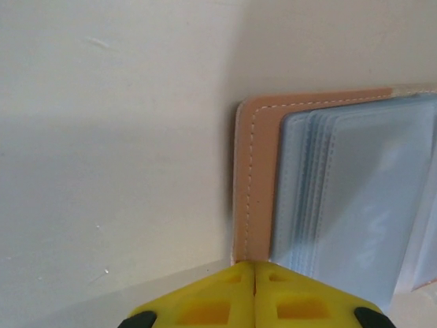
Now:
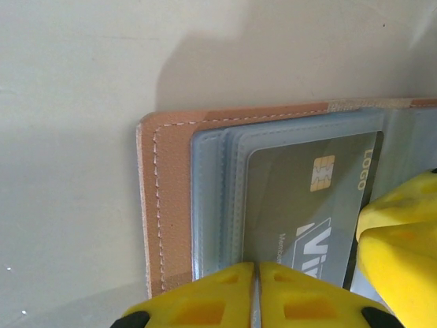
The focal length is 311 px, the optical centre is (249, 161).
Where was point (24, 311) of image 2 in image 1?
[106, 270]
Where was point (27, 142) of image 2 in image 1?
[125, 101]
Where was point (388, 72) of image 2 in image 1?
out of view
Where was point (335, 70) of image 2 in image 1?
[392, 48]
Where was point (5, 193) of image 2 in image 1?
[101, 151]
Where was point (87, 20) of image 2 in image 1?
out of view
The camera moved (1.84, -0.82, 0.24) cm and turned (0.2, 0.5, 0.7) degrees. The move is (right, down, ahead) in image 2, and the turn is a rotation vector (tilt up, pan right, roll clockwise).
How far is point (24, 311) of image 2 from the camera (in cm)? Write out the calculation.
Same point in image 1: (106, 270)
Lens distortion: small
Corrected for the turn = (106, 270) rotated by (-0.2, -0.5, -0.7) degrees = (104, 273)
Parallax in x = 104 - 24 = 80 px
Pixels from centre = 104 - 249 = -145 px
Depth = (focal length · move right - pixels from centre · move ahead) / parallax = (311 · 1.84 - (-145) · 0.24) / 80 = (572.24 - (-34.8)) / 80 = 607.04 / 80 = 7.6 cm
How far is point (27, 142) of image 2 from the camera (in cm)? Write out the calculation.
Same point in image 1: (125, 101)
Lens distortion: small
Corrected for the turn = (125, 101) rotated by (-0.2, -0.5, -0.7) degrees = (121, 103)
Parallax in x = 121 - 27 = 94 px
Pixels from centre = 121 - 249 = -128 px
Depth = (focal length · move right - pixels from centre · move ahead) / parallax = (311 · 1.84 - (-128) · 0.24) / 94 = (572.24 - (-30.72)) / 94 = 602.96 / 94 = 6.4 cm
